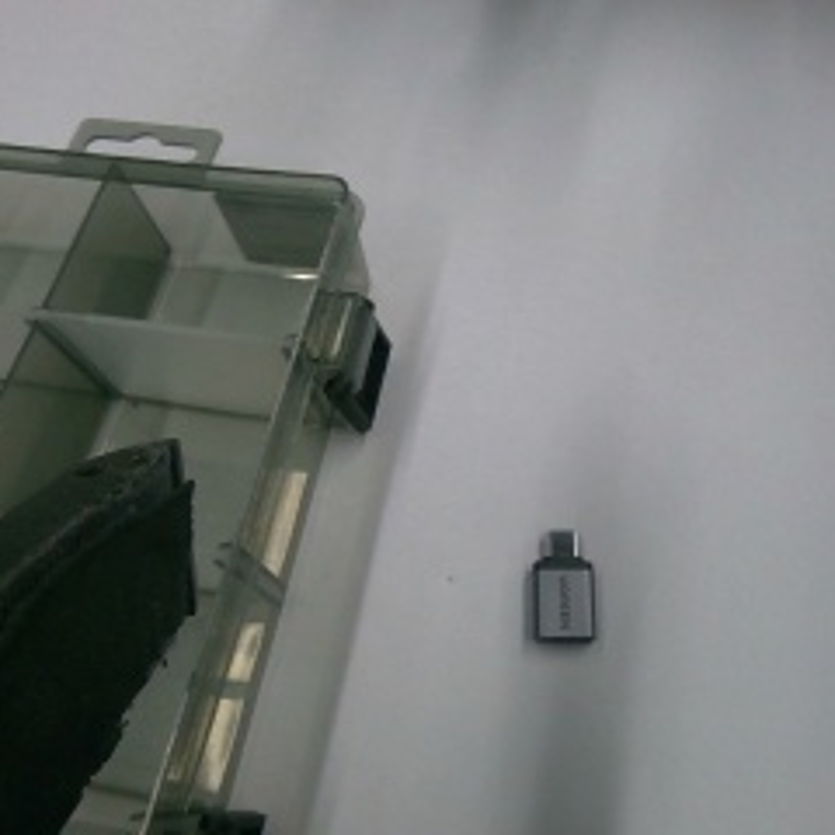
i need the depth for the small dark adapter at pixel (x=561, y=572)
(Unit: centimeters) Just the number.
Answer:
18.1
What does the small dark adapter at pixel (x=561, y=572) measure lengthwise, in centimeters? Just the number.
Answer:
2.7
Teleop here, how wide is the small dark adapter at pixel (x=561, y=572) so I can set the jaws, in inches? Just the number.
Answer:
0.6
